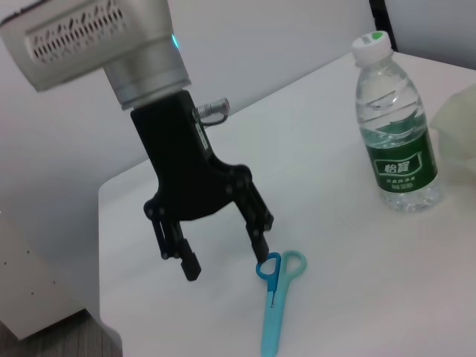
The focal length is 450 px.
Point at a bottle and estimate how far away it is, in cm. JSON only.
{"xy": [390, 113], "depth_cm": 40.5}
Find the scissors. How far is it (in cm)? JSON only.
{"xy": [280, 279], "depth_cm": 44.4}
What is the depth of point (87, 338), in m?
1.604
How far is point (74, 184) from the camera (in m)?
0.850
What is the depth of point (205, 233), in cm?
57.4
